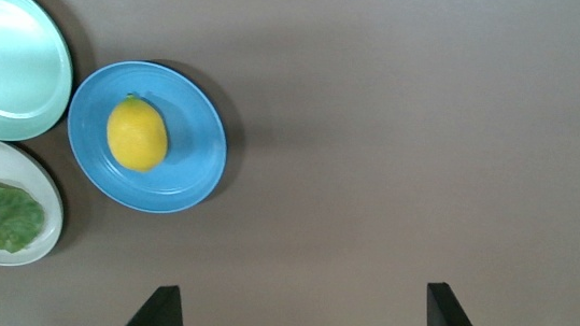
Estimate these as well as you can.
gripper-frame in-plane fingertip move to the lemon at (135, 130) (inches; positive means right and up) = [-8.3, 1.3]
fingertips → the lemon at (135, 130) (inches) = 14.9
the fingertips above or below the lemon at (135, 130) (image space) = below
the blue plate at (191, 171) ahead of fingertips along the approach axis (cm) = 37.3
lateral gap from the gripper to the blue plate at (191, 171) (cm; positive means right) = -16.8
